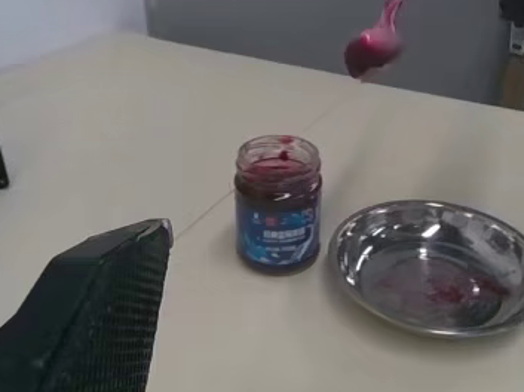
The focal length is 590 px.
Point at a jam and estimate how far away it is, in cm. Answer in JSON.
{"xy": [276, 181], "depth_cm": 34.9}
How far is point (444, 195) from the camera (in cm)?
48.8
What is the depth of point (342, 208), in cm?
46.4
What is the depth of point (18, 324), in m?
0.065
